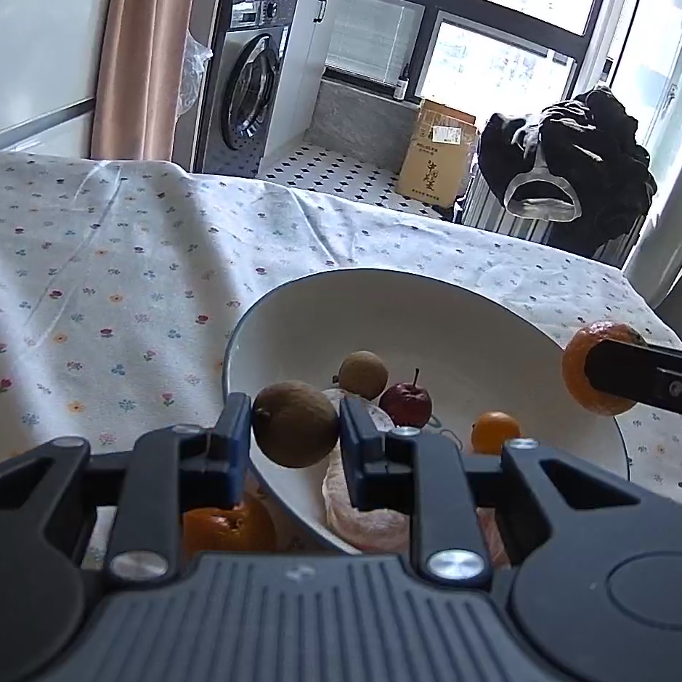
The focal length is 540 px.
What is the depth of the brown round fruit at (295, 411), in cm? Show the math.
True size ≈ 2.3 cm
Edge pixels: (295, 381), (295, 468)
Size in pixels = 468 - 381 = 87 px
Depth = focal length * true size / size in pixels = 540 * 2.3 / 87 = 14.3 cm
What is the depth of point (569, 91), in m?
2.359
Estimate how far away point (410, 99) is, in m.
2.634
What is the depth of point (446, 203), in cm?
240.6
